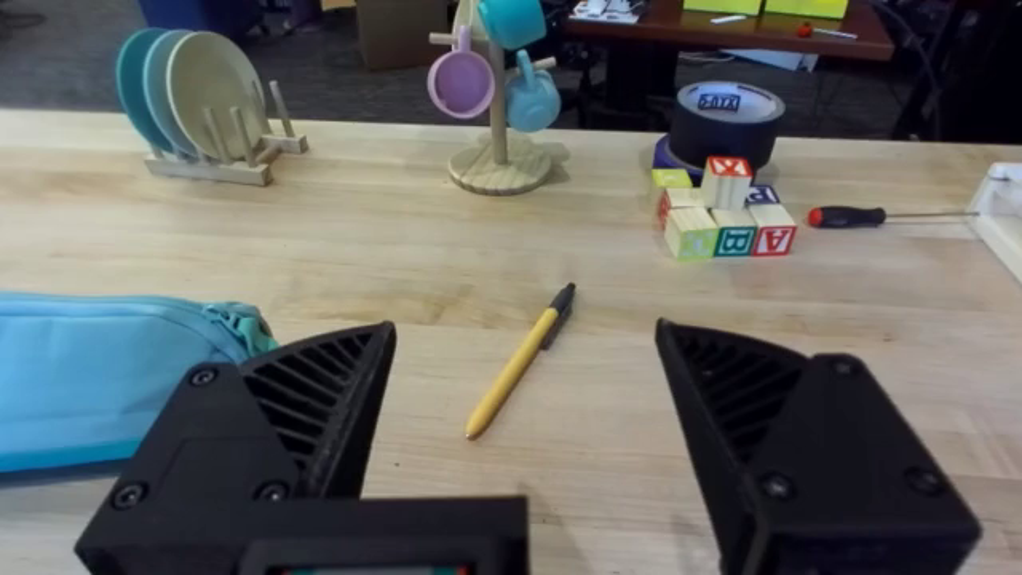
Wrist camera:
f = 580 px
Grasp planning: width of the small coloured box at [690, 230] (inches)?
1.6 inches.

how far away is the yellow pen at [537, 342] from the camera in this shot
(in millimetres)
384 millimetres.

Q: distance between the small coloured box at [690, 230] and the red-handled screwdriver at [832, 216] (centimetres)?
14.1 centimetres.

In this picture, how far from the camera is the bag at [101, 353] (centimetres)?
30.1 centimetres.

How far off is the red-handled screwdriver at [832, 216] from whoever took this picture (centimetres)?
48.9 centimetres.

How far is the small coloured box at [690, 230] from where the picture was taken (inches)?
17.5 inches.

